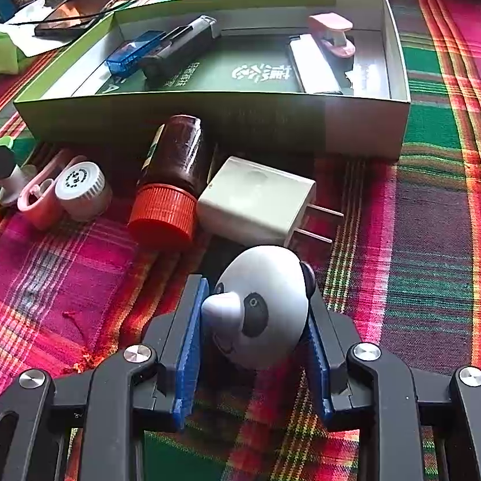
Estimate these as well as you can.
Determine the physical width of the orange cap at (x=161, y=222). approximately 1.0 inches
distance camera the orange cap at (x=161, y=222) approximately 5.2 inches
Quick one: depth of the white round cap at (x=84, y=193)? approximately 6.3 inches
